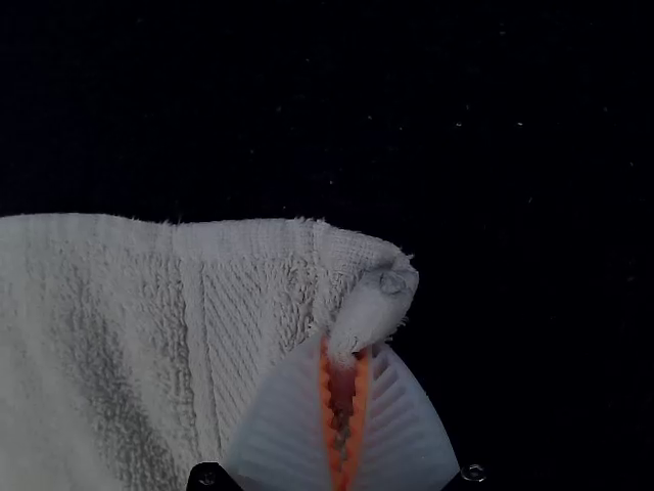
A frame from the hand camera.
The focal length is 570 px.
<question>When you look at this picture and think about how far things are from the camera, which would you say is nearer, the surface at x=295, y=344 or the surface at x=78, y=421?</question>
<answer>the surface at x=295, y=344</answer>
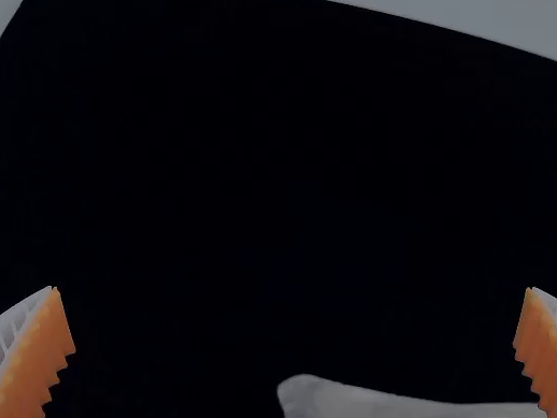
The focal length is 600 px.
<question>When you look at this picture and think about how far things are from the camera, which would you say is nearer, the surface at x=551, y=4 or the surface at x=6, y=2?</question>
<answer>the surface at x=6, y=2</answer>
